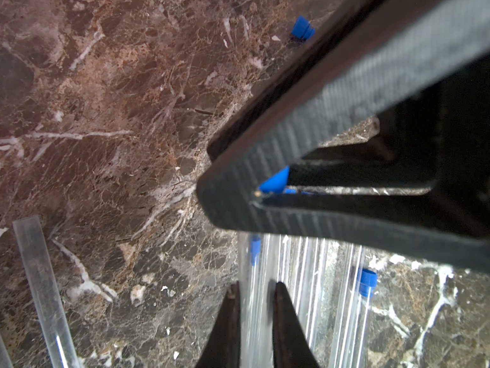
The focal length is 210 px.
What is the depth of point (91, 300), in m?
0.18
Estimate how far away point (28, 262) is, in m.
0.18
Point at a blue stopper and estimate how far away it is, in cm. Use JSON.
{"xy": [368, 284], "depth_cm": 19.1}
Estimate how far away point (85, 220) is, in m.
0.18
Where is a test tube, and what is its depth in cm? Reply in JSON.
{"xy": [27, 228], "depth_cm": 18.0}
